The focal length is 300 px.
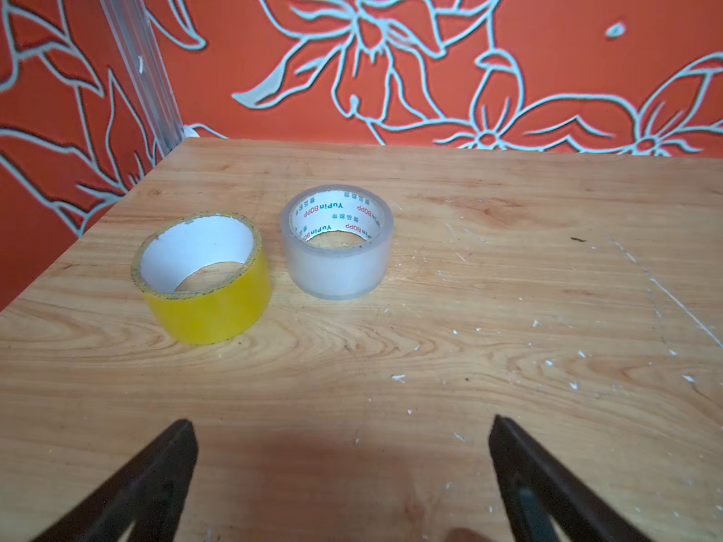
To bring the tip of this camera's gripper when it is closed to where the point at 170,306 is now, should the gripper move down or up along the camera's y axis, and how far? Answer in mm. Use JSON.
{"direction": "up", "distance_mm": 27}

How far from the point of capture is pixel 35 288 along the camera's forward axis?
0.826 ft

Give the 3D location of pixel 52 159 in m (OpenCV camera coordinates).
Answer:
(-0.320, -0.108, 0.287)

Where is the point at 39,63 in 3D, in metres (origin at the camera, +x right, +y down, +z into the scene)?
(-0.320, -0.193, 0.271)

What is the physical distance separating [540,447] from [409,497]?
0.103m

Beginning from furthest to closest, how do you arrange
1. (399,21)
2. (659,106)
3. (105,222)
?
(659,106) > (399,21) > (105,222)

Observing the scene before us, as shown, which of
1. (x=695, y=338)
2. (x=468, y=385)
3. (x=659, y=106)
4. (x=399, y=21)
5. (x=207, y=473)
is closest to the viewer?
(x=207, y=473)

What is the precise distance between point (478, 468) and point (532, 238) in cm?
21.7

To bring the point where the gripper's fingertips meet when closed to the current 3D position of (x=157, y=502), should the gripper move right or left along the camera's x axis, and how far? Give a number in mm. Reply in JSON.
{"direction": "left", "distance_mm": 46}

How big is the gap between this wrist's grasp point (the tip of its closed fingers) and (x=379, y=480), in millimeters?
90

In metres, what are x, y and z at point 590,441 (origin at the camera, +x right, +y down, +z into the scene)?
(0.129, 0.090, 0.185)

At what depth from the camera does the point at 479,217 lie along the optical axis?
13.16 inches

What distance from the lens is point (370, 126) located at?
0.467 metres

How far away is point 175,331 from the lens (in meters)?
0.208

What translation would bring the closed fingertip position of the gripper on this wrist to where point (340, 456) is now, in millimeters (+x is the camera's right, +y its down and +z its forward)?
(-5, 49, 75)

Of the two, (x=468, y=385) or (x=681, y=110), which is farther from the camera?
(x=681, y=110)

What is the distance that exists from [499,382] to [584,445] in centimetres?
4.9

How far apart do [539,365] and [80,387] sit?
30.6 centimetres

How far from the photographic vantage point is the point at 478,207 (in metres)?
0.347

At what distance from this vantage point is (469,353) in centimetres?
21.9

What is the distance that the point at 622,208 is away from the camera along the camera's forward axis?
35.5 cm

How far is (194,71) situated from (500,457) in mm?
553

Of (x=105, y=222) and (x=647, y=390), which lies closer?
(x=647, y=390)

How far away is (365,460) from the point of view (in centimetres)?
17.1

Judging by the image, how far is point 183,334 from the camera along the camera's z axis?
207 millimetres

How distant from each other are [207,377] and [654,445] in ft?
0.878

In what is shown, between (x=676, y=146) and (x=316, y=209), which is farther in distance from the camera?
(x=676, y=146)
